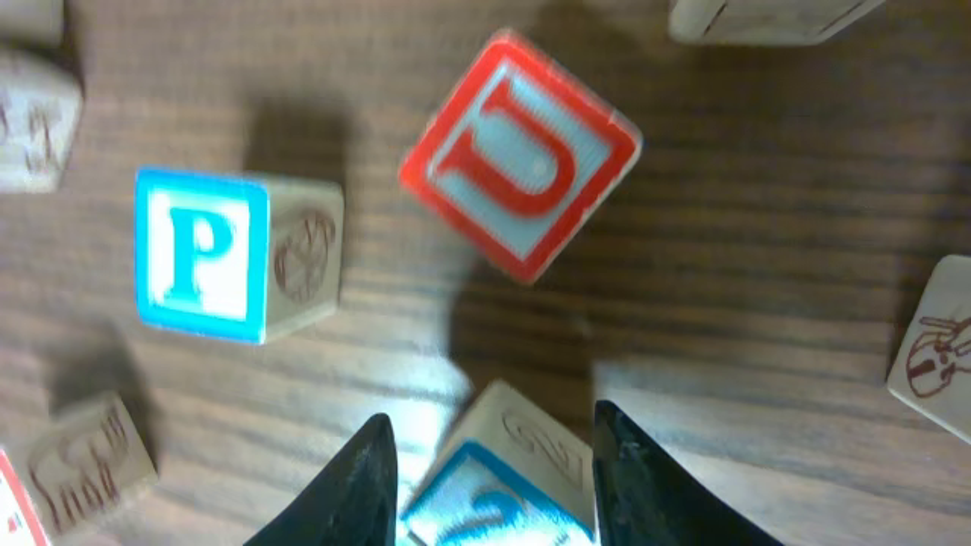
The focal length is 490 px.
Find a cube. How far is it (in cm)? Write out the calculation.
Position in the image: (237, 234)
Opposite edges: (231, 339), (241, 176)
Size in the image = √((241 - 231)² + (339 - 176)²) = 163 px
Actual size ≈ 3.2 cm
Distance = focal length × actual size / size in the image = 490 × 3.2 / 163 = 9.6 cm
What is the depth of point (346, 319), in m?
0.123
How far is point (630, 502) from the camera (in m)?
0.072
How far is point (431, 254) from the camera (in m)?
0.116
